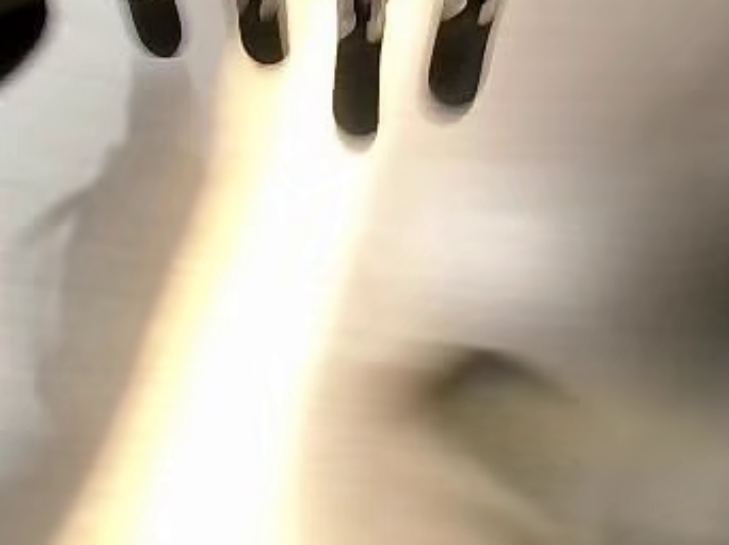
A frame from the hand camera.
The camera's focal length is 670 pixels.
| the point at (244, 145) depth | 200 mm. |
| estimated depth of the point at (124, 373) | 201 mm. |
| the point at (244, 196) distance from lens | 202 mm. |
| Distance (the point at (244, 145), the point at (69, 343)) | 81 mm. |
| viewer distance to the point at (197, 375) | 205 mm. |
